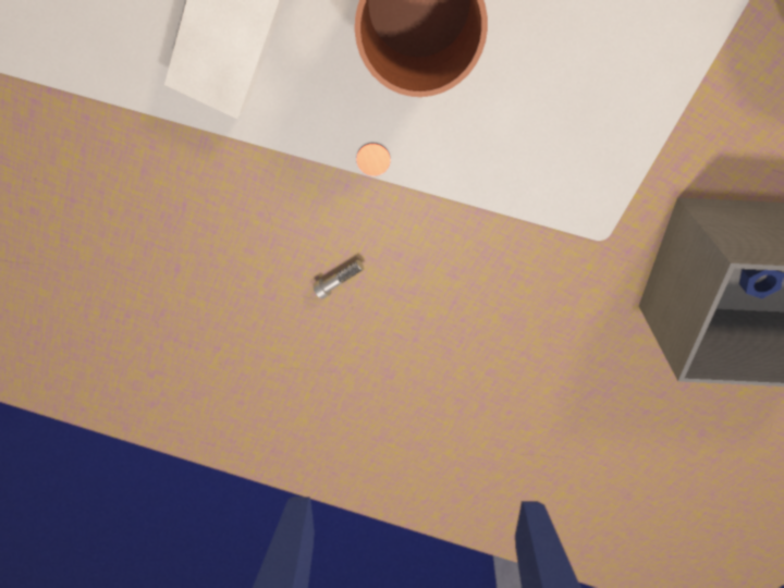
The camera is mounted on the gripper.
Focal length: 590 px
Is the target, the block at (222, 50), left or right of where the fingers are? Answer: left
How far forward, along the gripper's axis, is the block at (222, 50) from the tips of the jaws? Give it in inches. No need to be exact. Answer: about 12in
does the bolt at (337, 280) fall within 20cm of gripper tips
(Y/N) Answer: N
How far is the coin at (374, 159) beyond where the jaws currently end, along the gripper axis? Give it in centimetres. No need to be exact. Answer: about 33cm
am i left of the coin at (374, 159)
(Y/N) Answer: N
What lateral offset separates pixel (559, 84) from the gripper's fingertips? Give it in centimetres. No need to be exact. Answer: 10cm to the right
